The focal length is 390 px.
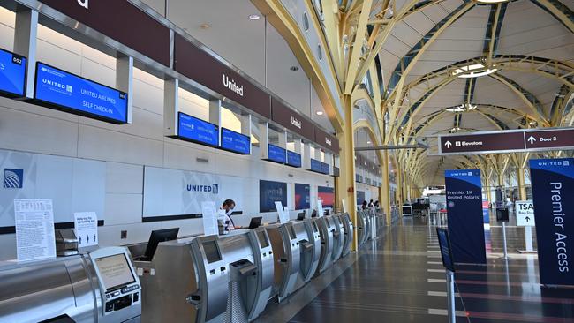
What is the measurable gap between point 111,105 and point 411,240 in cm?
1173

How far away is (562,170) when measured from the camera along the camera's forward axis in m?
6.31

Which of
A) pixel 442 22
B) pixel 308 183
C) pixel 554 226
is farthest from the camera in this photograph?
pixel 442 22

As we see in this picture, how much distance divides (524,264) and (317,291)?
5166mm

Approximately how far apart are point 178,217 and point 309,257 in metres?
2.53

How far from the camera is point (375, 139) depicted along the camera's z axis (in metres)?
19.7

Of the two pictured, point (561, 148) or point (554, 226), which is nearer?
point (554, 226)

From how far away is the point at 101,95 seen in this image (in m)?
3.13

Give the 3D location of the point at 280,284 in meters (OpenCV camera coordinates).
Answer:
(-0.09, 1.70, 5.32)

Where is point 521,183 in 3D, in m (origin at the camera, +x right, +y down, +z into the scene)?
(24.48, 2.26, 40.34)

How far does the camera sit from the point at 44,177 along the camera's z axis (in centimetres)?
466

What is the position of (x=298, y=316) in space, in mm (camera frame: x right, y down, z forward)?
(134, 1883, 4695)

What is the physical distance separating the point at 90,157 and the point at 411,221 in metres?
22.6

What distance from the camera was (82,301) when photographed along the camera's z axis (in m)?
2.10

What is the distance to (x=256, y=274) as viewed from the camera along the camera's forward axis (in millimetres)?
4160

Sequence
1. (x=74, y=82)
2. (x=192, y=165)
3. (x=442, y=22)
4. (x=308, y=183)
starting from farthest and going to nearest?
(x=442, y=22) → (x=308, y=183) → (x=192, y=165) → (x=74, y=82)

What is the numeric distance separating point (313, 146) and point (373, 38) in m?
7.41

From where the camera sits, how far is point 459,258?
8.52 m

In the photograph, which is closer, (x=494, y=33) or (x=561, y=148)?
(x=561, y=148)

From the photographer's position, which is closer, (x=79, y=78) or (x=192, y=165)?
(x=79, y=78)

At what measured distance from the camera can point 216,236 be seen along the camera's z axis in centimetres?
358

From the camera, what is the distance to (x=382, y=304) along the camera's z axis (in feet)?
17.2

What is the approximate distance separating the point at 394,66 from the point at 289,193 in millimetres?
14336
